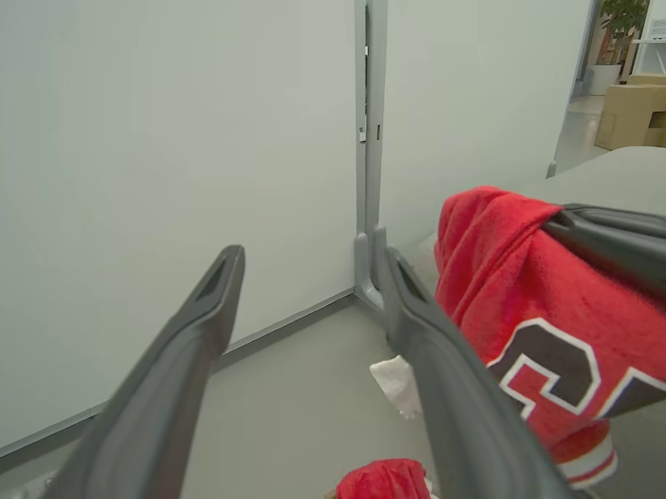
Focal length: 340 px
The photo places the surface at [22, 305] at a depth of 48.8 centimeters.
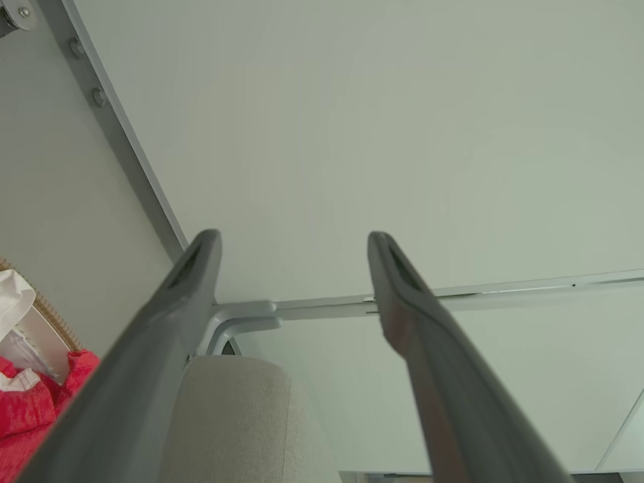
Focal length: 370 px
The photo places the surface at [188, 212] at a depth of 79.9 centimeters.
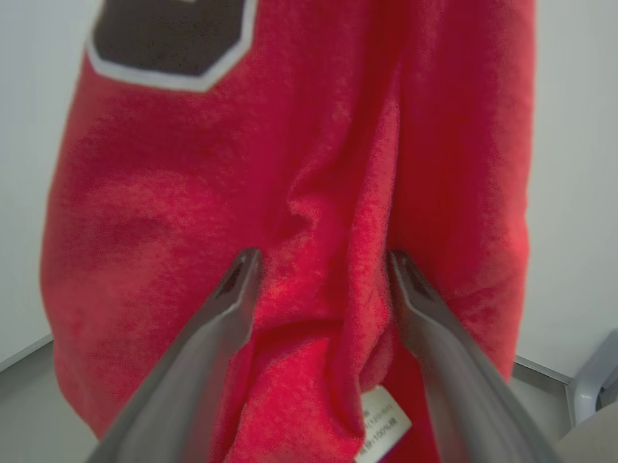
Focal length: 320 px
The photo places the surface at [602, 47] at a depth of 43.2 centimeters.
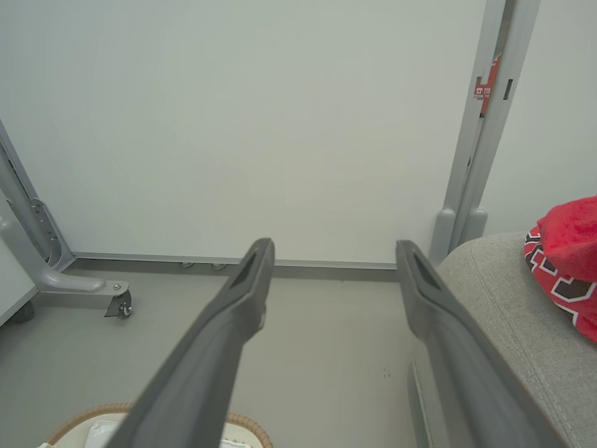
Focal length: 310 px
The photo places the surface at [344, 329] at a depth of 68.1 centimeters.
